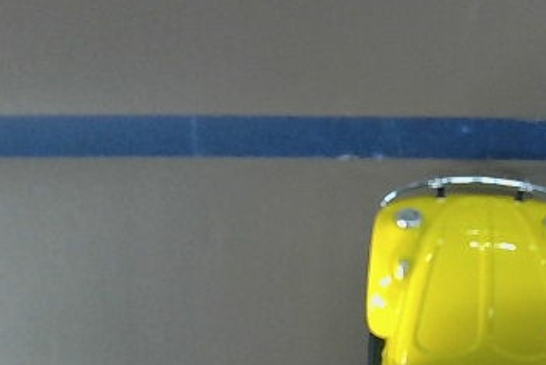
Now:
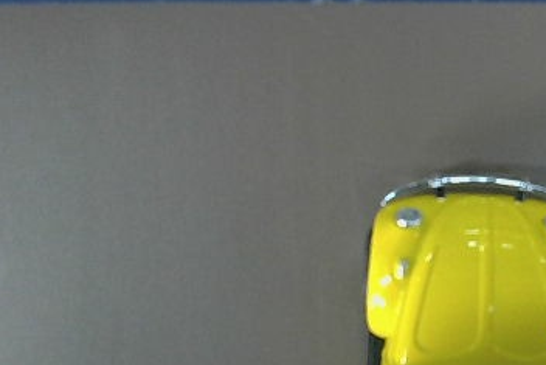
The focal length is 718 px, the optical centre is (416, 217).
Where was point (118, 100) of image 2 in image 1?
[158, 244]
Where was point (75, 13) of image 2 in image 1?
[119, 165]
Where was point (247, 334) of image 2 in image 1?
out of view
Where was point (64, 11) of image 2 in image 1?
[109, 164]
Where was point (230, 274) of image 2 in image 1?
out of view
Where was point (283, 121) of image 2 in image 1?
[309, 265]
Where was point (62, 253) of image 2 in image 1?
out of view
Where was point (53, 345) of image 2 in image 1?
out of view
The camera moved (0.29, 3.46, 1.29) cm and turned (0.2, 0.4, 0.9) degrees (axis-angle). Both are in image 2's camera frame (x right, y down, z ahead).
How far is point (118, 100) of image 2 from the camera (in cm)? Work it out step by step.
Same point in image 1: (158, 244)
Lens distortion: small
Corrected for the turn = (158, 244) rotated by (-0.2, -0.4, -0.9) degrees = (153, 251)
Shift in y = 251 - 100 = 151 px
Pixels from centre = 251 - 217 = 34 px
Depth = (focal length * move down - pixels from centre * move ahead) / shift = (718 * 3.46 - 34 * 1.29) / 151 = (2484.28 - 43.86) / 151 = 2440.42 / 151 = 16.2 cm
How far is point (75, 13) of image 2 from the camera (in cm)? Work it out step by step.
Same point in image 1: (119, 165)
Lens distortion: small
Corrected for the turn = (119, 165) rotated by (-0.2, -0.4, -0.9) degrees = (112, 172)
Shift in y = 172 - 13 = 159 px
Pixels from centre = 172 - 217 = -45 px
Depth = (focal length * move down - pixels from centre * move ahead) / shift = (718 * 3.46 - (-45) * 1.29) / 159 = (2484.28 - (-58.05)) / 159 = 2542.33 / 159 = 16.0 cm
